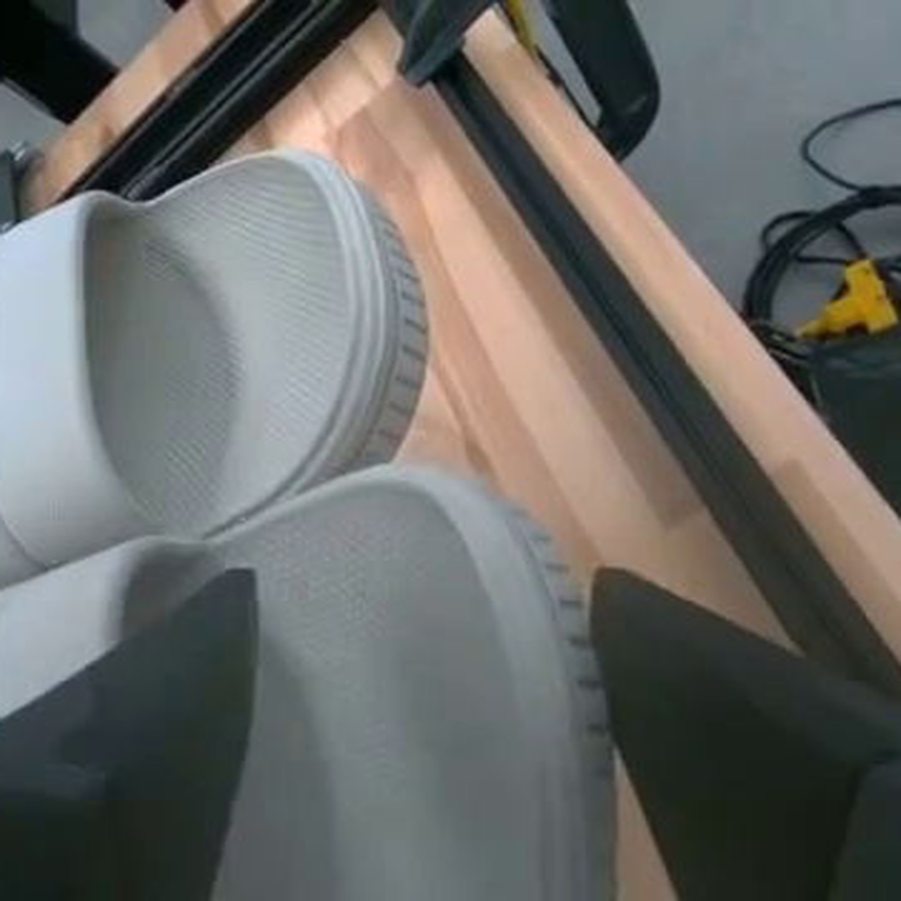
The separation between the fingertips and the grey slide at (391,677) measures 13 millimeters.
